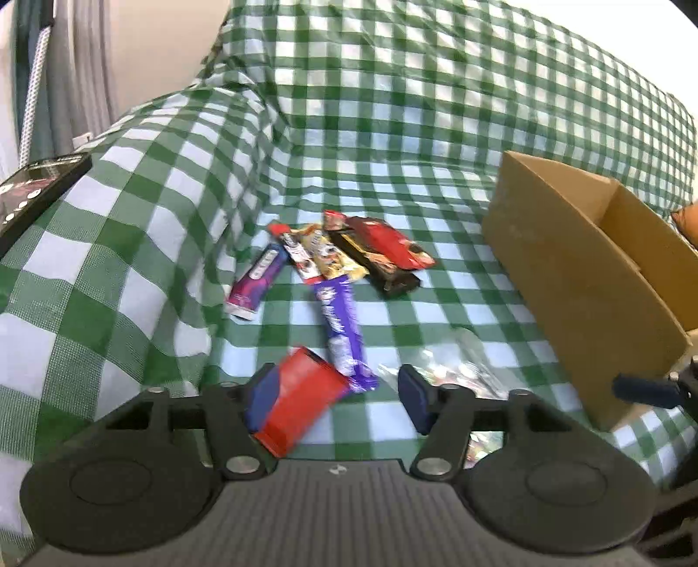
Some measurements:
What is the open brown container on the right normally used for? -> Storing or shipping things
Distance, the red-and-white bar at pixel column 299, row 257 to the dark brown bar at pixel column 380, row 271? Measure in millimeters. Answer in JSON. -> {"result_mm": 92}
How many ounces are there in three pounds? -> 48 ounces
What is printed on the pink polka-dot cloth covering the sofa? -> The cloth isn't pink with polka dots; it has a green and white checked pattern.
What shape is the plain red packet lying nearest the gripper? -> The red packet is roughly rectangular.
